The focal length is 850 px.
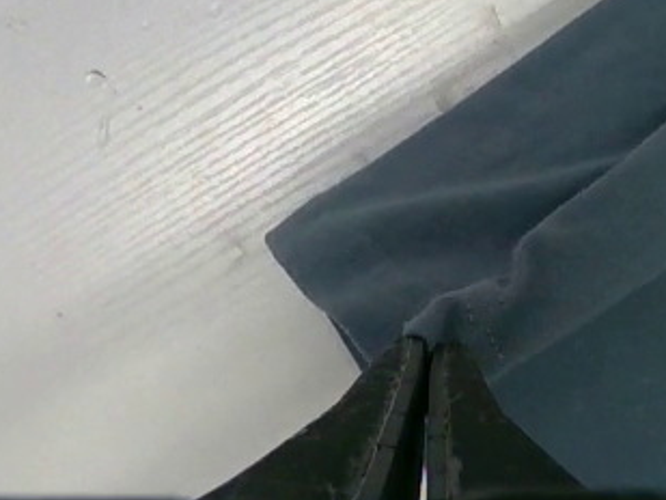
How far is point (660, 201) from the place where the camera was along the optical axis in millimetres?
235

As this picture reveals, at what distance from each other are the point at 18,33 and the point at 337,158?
0.099m

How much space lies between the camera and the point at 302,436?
10.0 cm

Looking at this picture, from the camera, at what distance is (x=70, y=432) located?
10.84 inches

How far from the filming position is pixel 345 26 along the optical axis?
0.254m

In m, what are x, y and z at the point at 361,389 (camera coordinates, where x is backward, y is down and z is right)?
(-0.117, 0.019, 0.004)

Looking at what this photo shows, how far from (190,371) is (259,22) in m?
0.108

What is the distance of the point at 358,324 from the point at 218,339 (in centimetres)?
5.0

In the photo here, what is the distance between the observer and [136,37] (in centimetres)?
25.9

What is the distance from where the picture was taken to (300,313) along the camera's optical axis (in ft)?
0.872

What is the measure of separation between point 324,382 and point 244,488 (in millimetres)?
184

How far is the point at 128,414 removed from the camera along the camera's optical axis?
0.273 m

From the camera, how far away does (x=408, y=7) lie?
0.827 feet

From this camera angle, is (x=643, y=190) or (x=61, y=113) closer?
(x=643, y=190)

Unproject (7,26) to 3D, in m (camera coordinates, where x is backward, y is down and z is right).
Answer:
(-0.261, -0.065, -0.093)

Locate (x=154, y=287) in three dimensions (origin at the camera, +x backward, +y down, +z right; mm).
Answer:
(-268, 12, -54)

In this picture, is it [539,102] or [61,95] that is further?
[61,95]

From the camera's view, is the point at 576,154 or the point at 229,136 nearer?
the point at 576,154

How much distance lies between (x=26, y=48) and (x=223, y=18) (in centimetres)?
5.7

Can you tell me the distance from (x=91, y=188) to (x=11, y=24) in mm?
52

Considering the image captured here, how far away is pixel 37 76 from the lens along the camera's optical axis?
10.32 inches
